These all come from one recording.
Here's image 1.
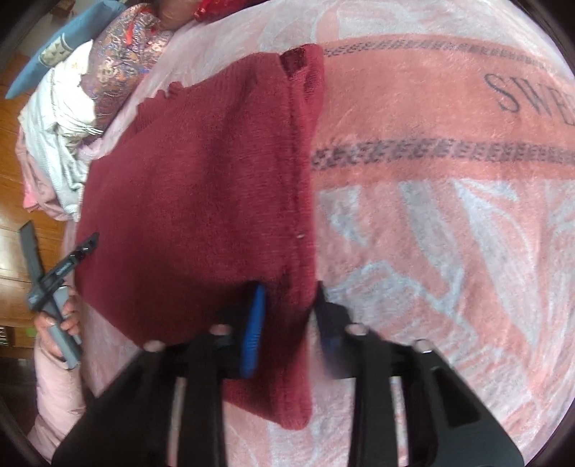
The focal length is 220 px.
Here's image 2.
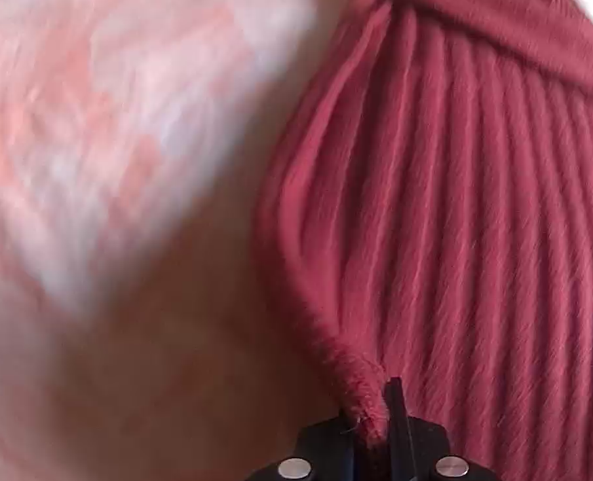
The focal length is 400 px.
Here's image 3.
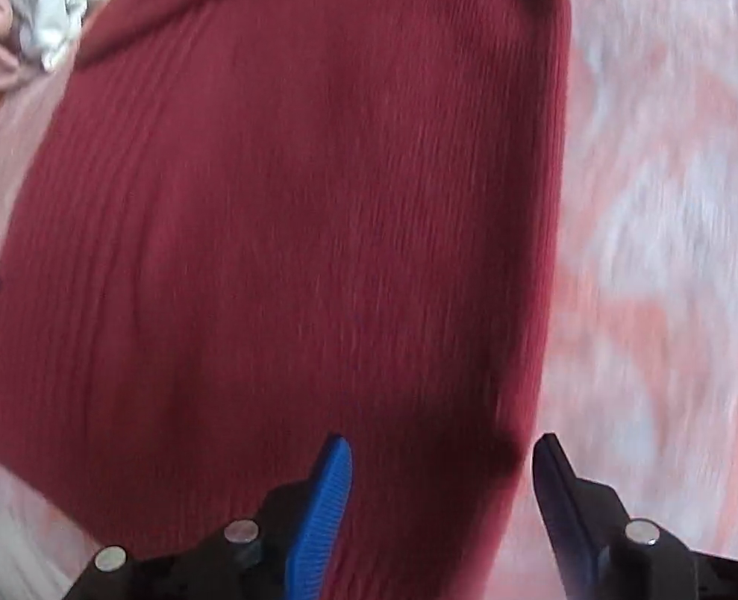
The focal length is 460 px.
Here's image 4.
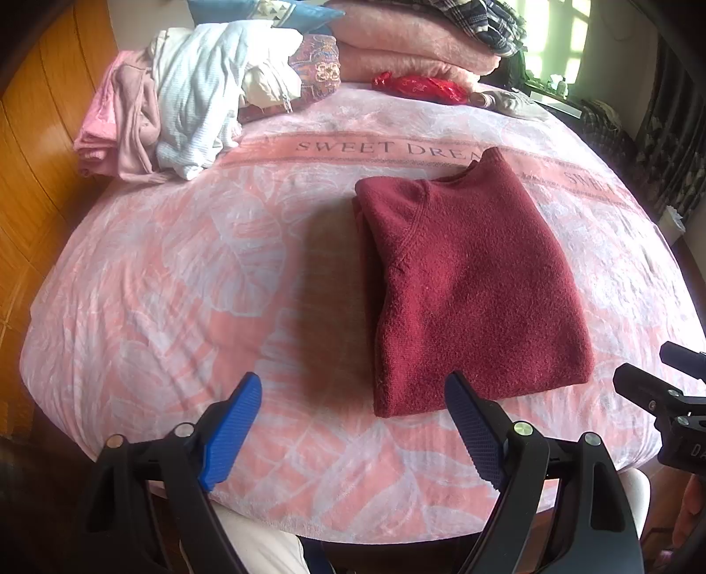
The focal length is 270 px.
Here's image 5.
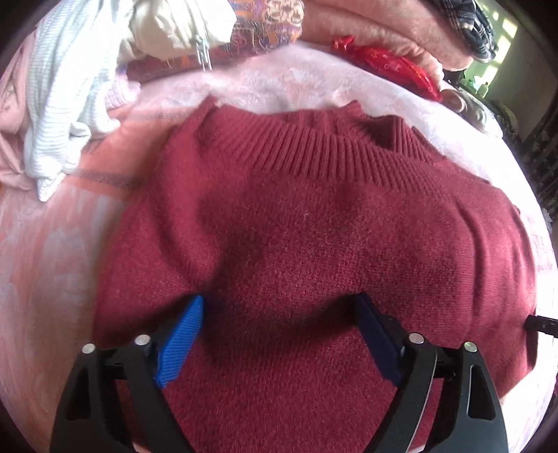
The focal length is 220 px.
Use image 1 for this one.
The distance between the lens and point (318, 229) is 118 mm.
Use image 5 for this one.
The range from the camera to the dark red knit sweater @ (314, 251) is 104 mm.
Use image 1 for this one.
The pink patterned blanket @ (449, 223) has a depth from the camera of 91 mm.
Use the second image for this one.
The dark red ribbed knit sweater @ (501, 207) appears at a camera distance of 194 mm.
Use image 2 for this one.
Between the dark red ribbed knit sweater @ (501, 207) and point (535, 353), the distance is 80 mm.
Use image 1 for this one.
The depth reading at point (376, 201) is 109 mm.
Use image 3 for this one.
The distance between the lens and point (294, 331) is 186 mm.
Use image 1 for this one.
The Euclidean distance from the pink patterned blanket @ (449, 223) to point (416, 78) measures 113 mm.
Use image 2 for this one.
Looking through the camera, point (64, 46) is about 232 mm away.
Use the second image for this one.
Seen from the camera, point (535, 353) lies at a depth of 161 mm.
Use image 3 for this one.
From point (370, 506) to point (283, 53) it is 238 mm.
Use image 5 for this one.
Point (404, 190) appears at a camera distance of 134 mm.
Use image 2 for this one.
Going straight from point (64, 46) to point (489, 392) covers 340 mm.
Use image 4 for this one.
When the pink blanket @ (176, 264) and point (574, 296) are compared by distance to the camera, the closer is point (574, 296).
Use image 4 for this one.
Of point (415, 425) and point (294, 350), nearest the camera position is point (415, 425).
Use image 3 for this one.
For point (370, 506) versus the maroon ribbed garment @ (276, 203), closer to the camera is point (370, 506).
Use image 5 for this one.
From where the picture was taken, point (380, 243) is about 106 mm away.
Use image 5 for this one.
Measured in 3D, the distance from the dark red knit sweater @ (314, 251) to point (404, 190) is 90 mm.
